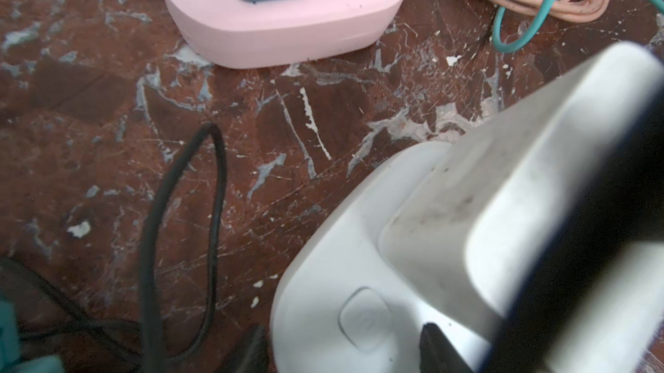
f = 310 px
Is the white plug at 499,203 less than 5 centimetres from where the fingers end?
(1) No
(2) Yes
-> 1
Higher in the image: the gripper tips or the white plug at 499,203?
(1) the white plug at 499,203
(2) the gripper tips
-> 1
